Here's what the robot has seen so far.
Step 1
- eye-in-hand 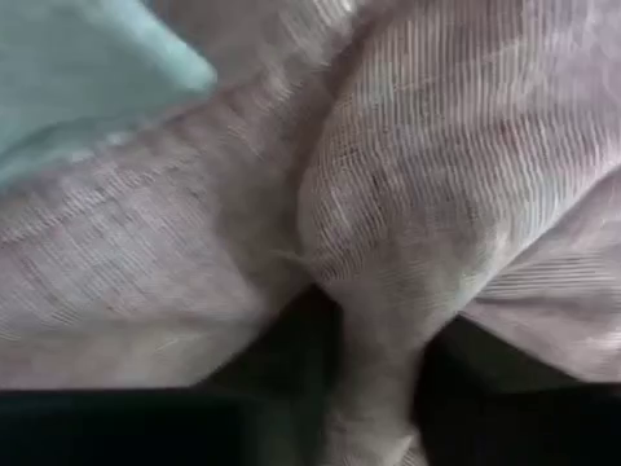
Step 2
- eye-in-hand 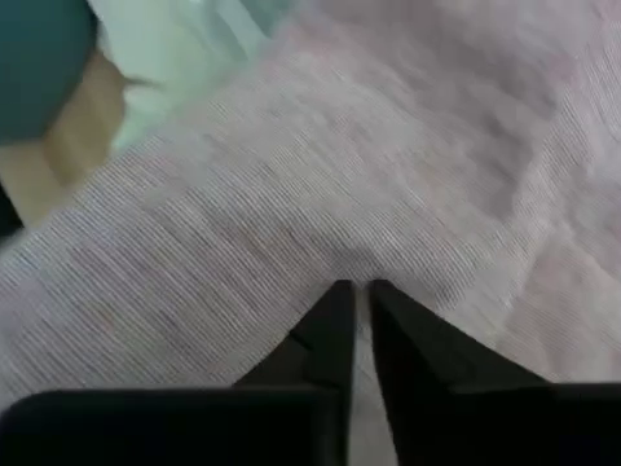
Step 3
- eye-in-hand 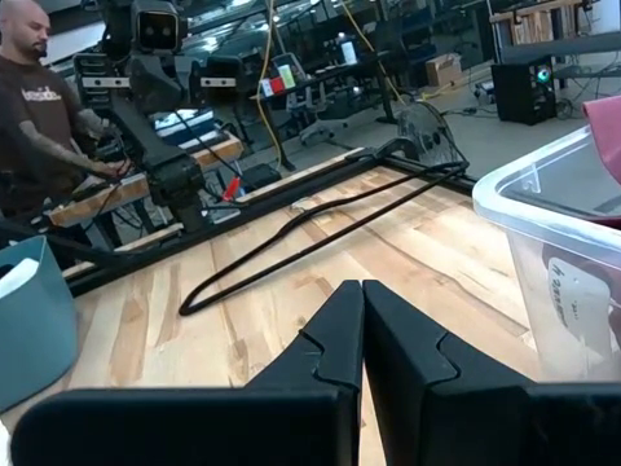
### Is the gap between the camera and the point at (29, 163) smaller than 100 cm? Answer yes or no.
no

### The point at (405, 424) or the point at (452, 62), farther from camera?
the point at (452, 62)

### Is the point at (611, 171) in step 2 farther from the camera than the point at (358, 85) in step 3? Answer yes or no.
no

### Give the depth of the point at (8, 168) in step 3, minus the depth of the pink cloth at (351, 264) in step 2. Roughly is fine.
157 cm

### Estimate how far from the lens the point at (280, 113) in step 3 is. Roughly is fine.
469 cm

